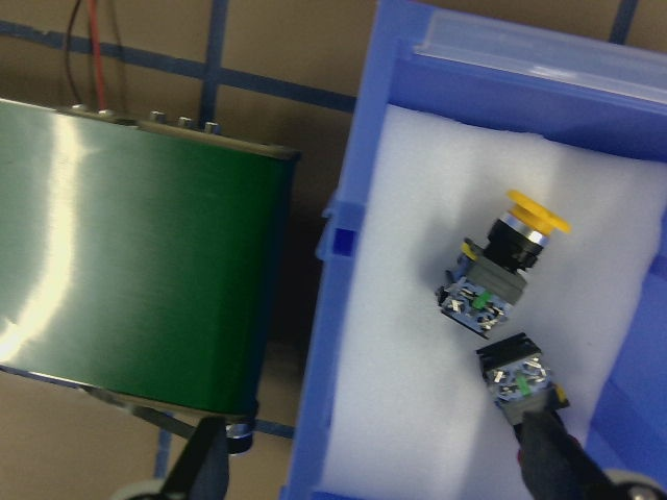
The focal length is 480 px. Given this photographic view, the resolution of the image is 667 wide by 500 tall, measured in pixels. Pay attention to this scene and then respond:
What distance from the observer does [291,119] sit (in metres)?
0.31

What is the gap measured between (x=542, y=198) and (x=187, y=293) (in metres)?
0.21

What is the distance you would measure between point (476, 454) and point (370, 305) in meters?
0.12

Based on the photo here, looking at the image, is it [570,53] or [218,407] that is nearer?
[570,53]

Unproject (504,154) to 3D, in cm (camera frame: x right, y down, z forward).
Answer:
(9.7, -5.5, 27.7)

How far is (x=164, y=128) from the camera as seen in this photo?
0.800 ft

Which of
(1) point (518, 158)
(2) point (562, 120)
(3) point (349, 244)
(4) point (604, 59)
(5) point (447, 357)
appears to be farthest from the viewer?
(5) point (447, 357)

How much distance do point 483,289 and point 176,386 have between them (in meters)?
0.18

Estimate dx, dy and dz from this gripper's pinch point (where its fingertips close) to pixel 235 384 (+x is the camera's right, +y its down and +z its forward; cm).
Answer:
(-6.9, 1.9, 11.5)

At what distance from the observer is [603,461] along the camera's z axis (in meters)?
0.29

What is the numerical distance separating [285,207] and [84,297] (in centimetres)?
12.2

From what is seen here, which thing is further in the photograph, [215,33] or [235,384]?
[215,33]

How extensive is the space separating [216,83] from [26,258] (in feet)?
0.49

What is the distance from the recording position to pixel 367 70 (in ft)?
0.71

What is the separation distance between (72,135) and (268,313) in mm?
137

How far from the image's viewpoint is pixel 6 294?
0.27 meters

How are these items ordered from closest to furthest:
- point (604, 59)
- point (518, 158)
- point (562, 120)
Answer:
point (604, 59)
point (562, 120)
point (518, 158)

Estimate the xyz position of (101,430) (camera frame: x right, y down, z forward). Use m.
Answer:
(-0.180, 0.139, 0.371)

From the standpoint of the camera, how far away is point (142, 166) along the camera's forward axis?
0.25 metres

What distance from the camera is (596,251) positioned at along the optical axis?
0.941 ft

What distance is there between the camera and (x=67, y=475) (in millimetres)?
383

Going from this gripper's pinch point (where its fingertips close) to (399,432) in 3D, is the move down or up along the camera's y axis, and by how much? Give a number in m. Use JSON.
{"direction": "down", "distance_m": 0.063}

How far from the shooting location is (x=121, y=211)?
255 mm

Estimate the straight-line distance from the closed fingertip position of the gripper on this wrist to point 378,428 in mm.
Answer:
172

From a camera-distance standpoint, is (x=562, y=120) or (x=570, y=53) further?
(x=562, y=120)

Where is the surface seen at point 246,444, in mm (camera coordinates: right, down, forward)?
(-54, 117, 291)

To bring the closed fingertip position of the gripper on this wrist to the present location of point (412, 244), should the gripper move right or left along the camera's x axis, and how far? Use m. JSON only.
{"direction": "right", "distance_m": 0.034}
